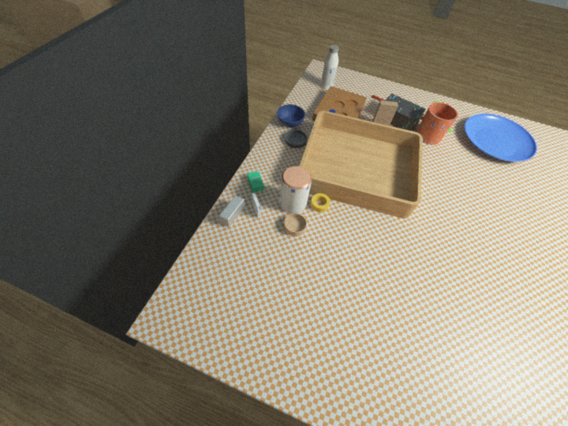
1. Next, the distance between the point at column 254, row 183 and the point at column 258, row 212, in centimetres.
10.1 cm.
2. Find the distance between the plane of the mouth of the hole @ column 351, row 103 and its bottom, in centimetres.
0.6 cm.
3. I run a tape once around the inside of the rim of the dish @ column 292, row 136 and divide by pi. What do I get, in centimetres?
6.6 cm.
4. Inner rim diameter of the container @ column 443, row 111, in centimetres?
8.1 cm.
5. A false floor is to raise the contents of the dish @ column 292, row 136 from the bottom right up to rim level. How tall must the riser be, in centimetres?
1.1 cm.
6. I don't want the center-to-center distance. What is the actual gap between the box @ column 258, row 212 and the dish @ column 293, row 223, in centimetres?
6.4 cm.
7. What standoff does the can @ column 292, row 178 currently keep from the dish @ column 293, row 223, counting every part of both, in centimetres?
1.2 cm.
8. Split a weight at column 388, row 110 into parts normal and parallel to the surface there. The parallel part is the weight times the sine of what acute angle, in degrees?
90 deg.
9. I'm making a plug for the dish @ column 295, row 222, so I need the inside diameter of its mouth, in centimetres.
5.4 cm.
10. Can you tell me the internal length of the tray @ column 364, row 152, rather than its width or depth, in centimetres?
31.0 cm.
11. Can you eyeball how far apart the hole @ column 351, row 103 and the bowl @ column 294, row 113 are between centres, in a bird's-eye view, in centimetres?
22.6 cm.
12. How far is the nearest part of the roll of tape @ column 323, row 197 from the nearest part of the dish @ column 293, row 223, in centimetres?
4.8 cm.
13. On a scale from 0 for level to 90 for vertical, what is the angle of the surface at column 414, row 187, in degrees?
89 deg.
